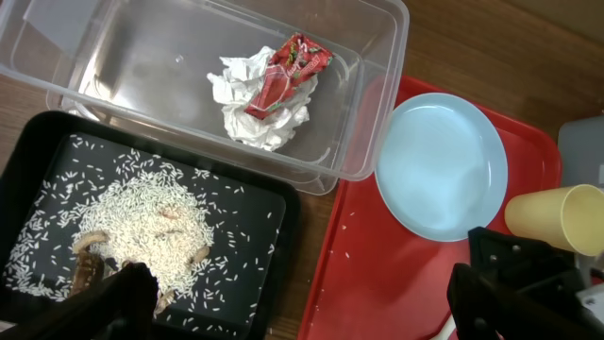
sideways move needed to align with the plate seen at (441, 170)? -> The arm's lateral step to align the jaws with the plate is 17.9 cm right.
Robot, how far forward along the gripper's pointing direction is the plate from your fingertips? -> Only counting the approach direction, the plate is forward of the fingertip plane by 28.4 cm.
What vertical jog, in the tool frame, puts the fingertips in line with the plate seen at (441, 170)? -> In the gripper's frame, the vertical correction needed to align with the plate seen at (441, 170) is 10.1 cm down.
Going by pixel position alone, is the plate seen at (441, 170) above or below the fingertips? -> The plate seen at (441, 170) appears above the fingertips in the shot.
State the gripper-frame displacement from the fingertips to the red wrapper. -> In the end effector's own frame, reaching the red wrapper takes a move of 0.1 cm right, 3.4 cm up and 30.5 cm forward.
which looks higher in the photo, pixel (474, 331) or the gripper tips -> The gripper tips are higher in the photo.
